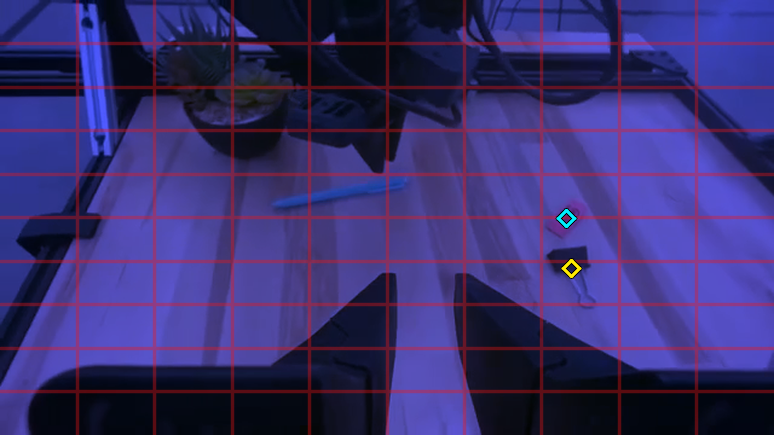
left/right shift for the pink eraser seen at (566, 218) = 16.7 cm to the right
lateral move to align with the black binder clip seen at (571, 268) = 15.5 cm to the right
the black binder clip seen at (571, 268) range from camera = 35.4 cm
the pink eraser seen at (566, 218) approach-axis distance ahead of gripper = 27.1 cm
